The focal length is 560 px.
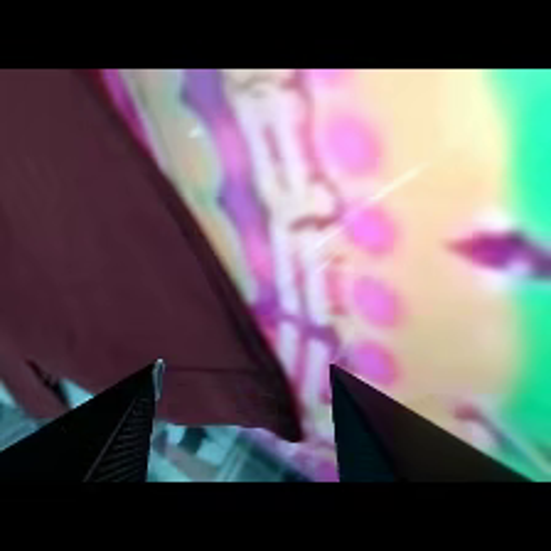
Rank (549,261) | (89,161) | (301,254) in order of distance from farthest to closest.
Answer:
1. (89,161)
2. (301,254)
3. (549,261)

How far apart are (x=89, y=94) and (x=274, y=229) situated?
4.17 inches

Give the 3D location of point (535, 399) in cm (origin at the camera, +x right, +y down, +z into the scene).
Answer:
(8.1, 2.6, 15.6)

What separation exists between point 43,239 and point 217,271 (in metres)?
0.161

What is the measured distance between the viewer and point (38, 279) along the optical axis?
39.1 centimetres

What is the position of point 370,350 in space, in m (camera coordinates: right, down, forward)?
(0.045, 0.015, 0.193)

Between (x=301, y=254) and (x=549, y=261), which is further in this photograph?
(x=301, y=254)

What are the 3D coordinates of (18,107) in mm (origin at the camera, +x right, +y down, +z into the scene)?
(-110, -100, 283)

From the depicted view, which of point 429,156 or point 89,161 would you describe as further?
point 89,161

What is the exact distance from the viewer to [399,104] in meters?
0.141

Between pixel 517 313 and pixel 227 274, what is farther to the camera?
pixel 227 274

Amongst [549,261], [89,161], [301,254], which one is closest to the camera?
[549,261]

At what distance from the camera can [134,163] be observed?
9.48 inches

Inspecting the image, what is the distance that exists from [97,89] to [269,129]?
0.096 m

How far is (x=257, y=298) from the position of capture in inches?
8.89

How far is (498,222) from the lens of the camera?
138 mm

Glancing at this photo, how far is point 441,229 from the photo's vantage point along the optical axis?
15.0 cm

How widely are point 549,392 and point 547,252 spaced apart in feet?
0.135

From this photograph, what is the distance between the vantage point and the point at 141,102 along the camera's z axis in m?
0.217

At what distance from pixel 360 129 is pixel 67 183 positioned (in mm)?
185

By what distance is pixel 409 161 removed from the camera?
0.480ft

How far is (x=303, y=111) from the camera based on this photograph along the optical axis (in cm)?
16.3

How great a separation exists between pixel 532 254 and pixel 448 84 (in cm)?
4.5
